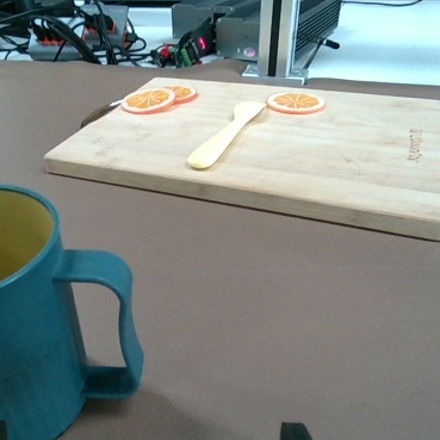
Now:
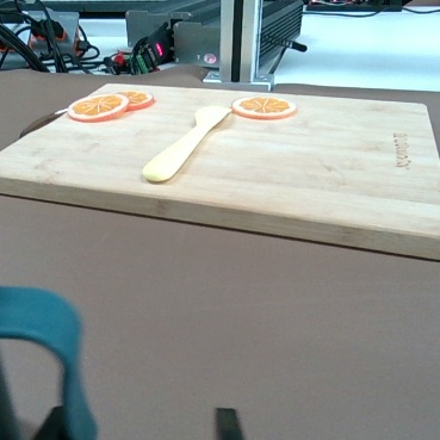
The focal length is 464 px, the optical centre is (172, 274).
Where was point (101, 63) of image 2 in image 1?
[148, 55]
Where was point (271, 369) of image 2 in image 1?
[285, 317]
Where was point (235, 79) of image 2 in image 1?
[271, 73]
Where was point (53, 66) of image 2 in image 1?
[104, 58]
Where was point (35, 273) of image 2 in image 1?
[100, 241]
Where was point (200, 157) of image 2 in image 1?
[237, 148]
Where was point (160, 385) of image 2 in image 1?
[199, 325]
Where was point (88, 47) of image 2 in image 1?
[136, 38]
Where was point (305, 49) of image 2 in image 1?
[338, 46]
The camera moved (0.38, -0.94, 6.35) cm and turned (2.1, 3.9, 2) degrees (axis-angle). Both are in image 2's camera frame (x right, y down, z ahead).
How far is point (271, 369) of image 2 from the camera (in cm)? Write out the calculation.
In image 1: (285, 317)
Lens distortion: small
With the camera's turn undone = (285, 317) rotated by (-2.1, -3.9, -2) degrees = (254, 330)
Shift in y = 330 - 369 = -39 px
Pixels from centre = 330 - 274 = 56 px
Depth = (focal length * move down - pixels from centre * move ahead) / shift = (464 * (-0.94) - 56 * 6.35) / (-39) = (-436.16 - 355.6) / (-39) = -791.76 / (-39) = 20.3 cm
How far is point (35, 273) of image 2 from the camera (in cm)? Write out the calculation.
In image 1: (100, 241)
Lens distortion: small
With the camera's turn undone = (100, 241) rotated by (-2.1, -3.9, -2) degrees = (67, 261)
Shift in x = 67 - 35 = 32 px
Pixels from centre = 67 - 172 = -105 px
Depth = (focal length * move right - pixels from centre * move ahead) / shift = (464 * 0.38 - (-105) * 6.35) / 32 = (176.32 - (-666.75)) / 32 = 843.07 / 32 = 26.3 cm
